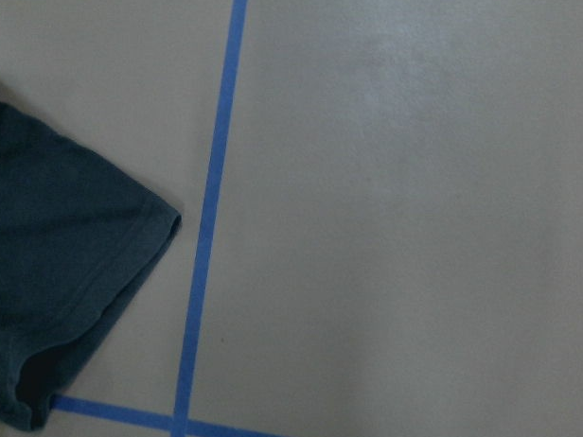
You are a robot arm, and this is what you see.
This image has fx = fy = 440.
**Compute the depth of point (156, 51) in camera coordinates.**
300 millimeters

**Tell me if point (527, 176) is nearer to the camera than 100 millimeters. Return a boolean.**
False

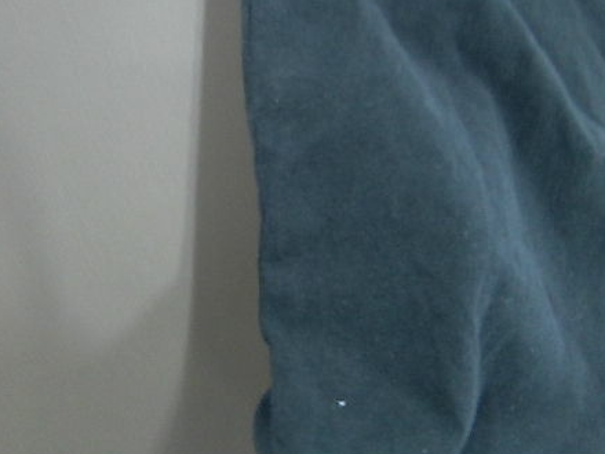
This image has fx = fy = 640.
**Compute the depth of point (84, 44) in camera coordinates.**
163 millimeters

**Tell me if point (359, 51) is nearer to the camera than 450 millimeters. Return a boolean.**
True

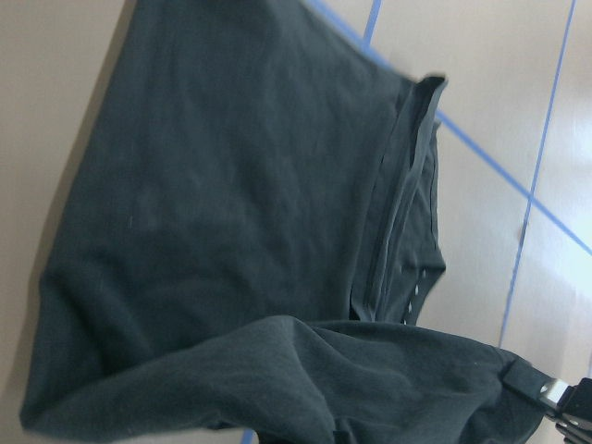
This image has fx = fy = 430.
**Compute the depth of point (88, 149) in camera coordinates.**
249 millimeters

**Tell me if point (52, 137) is nearer to the camera than 200 millimeters. Return a boolean.**
False

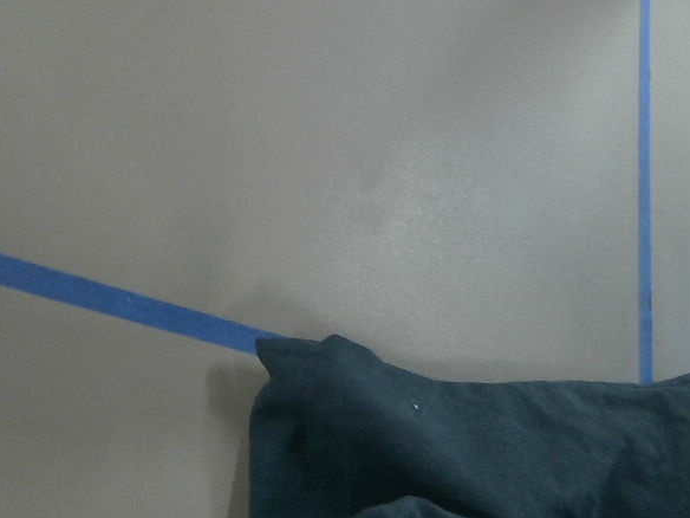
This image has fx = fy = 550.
**Compute the depth of point (319, 376) in camera coordinates.**
205 millimeters

**Tell me if point (535, 453) is nearer to the camera than 180 millimeters. Return a boolean.**
False

